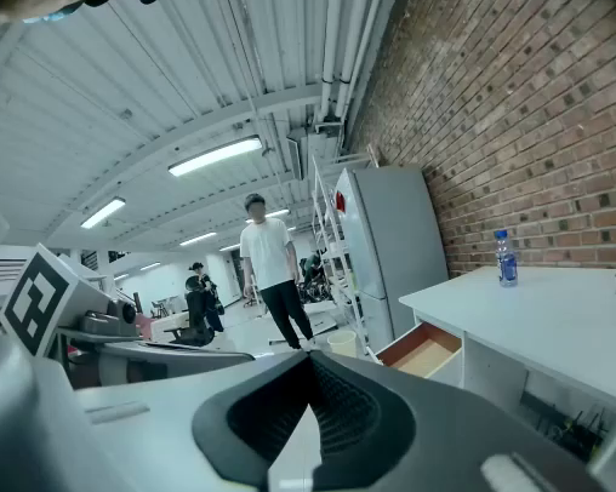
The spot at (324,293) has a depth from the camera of 3.744 metres.
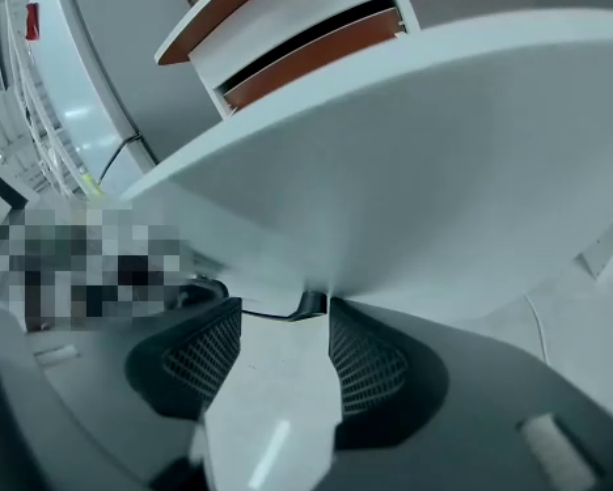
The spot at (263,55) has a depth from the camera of 0.193 metres.
